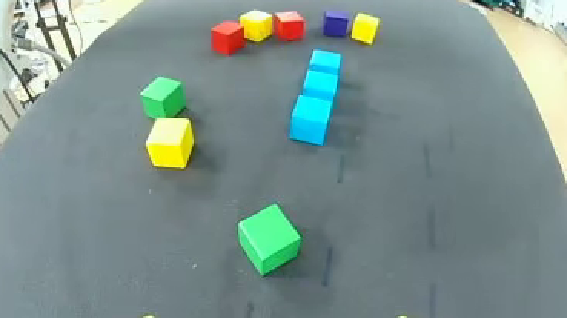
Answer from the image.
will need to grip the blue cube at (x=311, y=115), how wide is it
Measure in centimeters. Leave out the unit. 3.1
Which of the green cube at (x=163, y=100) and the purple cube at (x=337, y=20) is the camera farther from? purple cube
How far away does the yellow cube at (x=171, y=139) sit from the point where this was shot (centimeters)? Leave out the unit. 24.1
